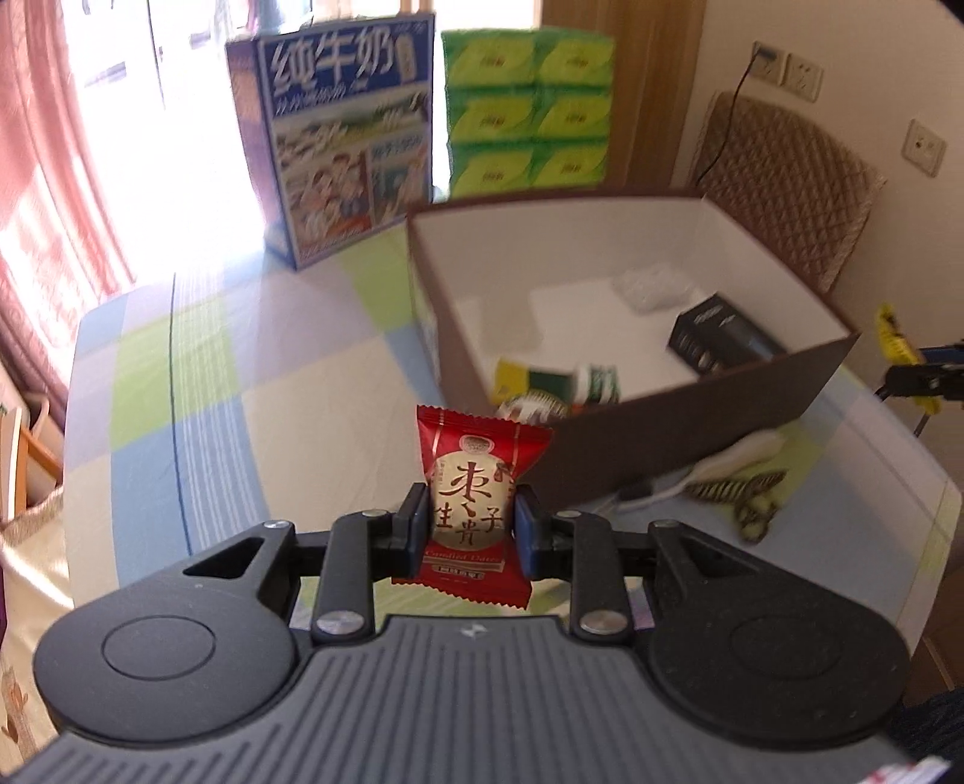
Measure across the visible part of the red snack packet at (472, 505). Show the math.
Real size ≈ 6.2 cm
Endpoints: (460, 597), (485, 418)
Apparent size = √((485 − 460)² + (597 − 418)²) = 181 px
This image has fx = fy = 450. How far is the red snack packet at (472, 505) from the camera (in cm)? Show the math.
Depth = focal length × real size / apparent size = 450 × 6.2 / 181 = 15.4 cm
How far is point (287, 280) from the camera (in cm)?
48.0
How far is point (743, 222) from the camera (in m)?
0.39
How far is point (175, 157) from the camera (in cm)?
101.4
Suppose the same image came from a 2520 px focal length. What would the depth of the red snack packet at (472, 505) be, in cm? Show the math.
Depth = focal length × real size / apparent size = 2520 × 6.2 / 181 = 86.3 cm
